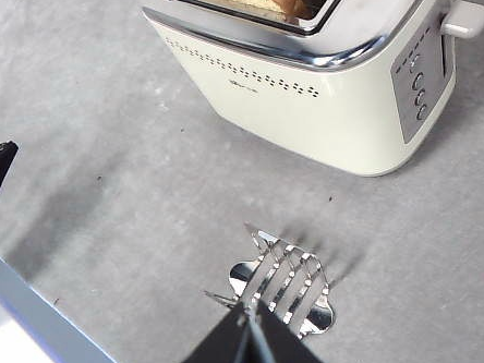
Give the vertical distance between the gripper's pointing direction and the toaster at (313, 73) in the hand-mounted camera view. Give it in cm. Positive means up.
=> 4.3
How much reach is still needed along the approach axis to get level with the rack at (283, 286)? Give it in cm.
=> 30.5
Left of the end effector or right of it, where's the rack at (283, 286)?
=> right
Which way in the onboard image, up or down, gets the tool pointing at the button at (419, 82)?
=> up
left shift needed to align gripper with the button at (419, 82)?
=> no
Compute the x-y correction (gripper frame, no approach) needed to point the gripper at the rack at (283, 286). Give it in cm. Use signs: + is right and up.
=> 3.1, -15.6
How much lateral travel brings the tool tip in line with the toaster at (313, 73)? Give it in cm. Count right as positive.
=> 4.2
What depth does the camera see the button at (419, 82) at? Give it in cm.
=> 37.8
